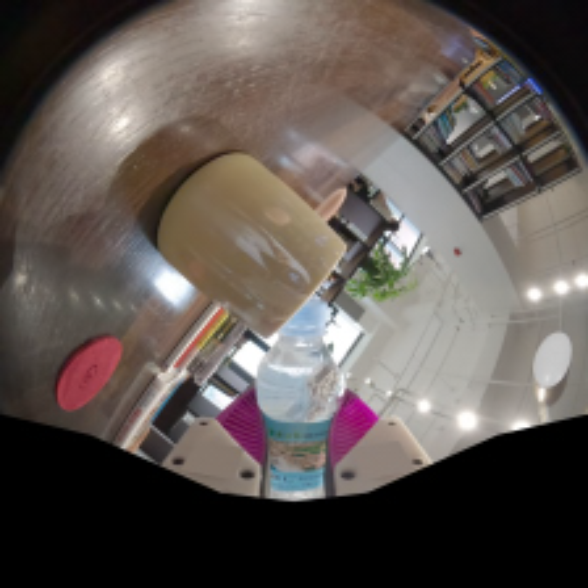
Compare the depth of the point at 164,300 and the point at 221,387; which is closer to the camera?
point at 164,300
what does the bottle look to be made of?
Clear plastic
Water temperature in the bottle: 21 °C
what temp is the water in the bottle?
The water in the bottle is at 21 °C.
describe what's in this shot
A fisheye view of a gripper with magenta pads holding a small water bottle beside a tan mug on a shiny table, with a red disc, shelves, a plant and ceiling lights around.
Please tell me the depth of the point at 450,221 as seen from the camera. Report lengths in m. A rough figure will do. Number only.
2.4
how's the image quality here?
Low resolution and a bit soft, with strong fisheye distortion
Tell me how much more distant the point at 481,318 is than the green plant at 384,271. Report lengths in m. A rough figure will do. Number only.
1.3
